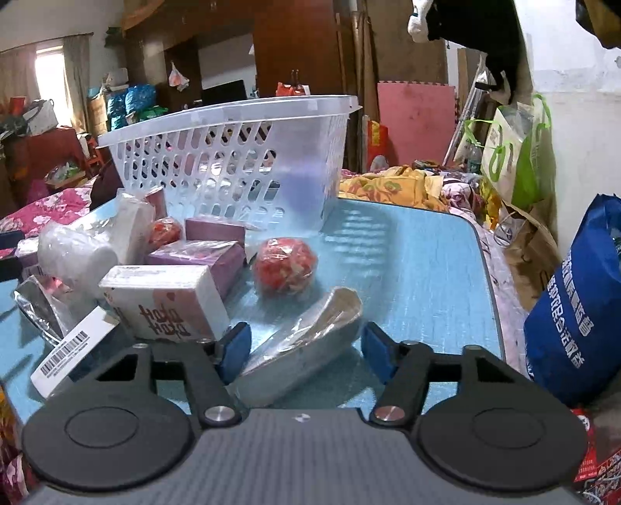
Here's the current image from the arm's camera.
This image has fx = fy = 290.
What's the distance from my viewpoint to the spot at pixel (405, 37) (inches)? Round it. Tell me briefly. 77 in.
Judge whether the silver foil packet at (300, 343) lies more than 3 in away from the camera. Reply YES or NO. YES
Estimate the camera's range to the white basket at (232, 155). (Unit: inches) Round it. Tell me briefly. Depth: 9 in.
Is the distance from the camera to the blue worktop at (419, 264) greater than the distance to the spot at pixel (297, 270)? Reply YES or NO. YES
